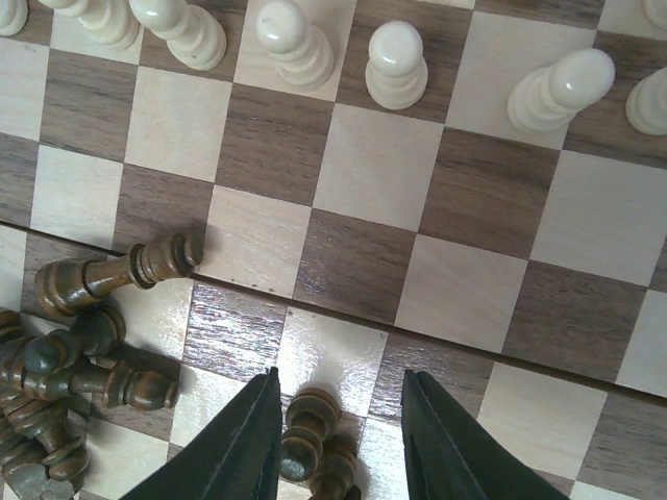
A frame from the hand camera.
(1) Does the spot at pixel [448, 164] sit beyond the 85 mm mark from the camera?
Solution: Yes
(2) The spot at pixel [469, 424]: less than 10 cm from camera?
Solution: Yes
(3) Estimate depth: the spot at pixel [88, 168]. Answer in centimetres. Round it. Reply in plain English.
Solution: The camera is separated from the spot at pixel [88, 168] by 13 cm.
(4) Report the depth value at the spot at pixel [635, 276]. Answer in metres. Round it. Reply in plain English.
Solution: The camera sees the spot at pixel [635, 276] at a depth of 0.11 m.
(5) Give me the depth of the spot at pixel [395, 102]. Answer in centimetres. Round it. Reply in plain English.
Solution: The spot at pixel [395, 102] lies at roughly 11 cm from the camera.
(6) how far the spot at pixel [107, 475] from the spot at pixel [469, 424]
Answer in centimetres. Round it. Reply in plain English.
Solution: As the crow flies, the spot at pixel [107, 475] to the spot at pixel [469, 424] is 14 cm.
